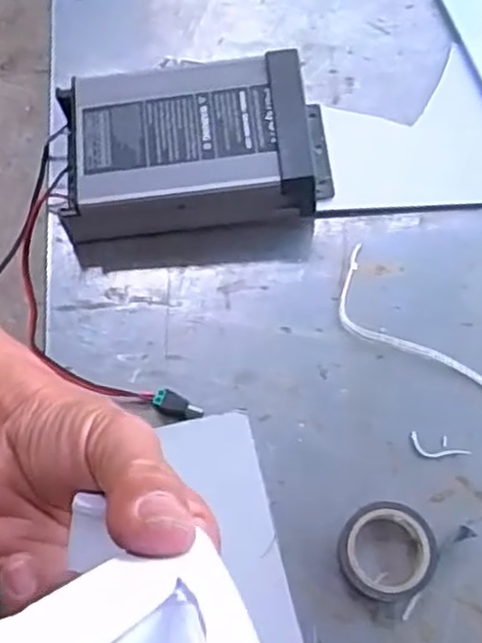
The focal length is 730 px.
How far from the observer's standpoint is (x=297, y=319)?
1.658ft

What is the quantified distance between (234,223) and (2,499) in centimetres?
31.5

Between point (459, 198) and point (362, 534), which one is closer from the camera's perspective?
point (362, 534)

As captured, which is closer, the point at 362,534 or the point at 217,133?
the point at 362,534

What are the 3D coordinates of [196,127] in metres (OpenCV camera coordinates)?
(-0.031, -0.133, 0.510)

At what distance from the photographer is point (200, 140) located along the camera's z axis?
1.657ft

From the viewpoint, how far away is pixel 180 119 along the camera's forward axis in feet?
1.69

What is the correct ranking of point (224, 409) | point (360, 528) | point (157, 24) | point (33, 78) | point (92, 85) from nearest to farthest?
point (360, 528) → point (224, 409) → point (92, 85) → point (157, 24) → point (33, 78)

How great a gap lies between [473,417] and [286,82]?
0.26 metres

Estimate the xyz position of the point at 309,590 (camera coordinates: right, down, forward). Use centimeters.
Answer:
(4.1, 16.2, 43.1)

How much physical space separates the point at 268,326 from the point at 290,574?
0.543 ft

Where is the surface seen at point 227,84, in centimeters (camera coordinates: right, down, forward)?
(-1.0, -16.7, 52.6)

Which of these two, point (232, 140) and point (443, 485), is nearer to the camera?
point (443, 485)

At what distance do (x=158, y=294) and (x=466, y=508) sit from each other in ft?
0.82

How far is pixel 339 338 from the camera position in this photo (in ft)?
1.64

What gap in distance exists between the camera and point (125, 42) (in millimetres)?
611

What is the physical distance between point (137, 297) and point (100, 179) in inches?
3.32

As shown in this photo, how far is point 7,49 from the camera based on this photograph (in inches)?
63.31

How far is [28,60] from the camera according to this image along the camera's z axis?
160.3cm

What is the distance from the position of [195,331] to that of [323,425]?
10.9 cm

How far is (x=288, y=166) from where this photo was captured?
0.49 meters

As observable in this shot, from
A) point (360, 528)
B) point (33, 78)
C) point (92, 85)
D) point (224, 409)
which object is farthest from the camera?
point (33, 78)

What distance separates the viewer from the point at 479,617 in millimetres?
427
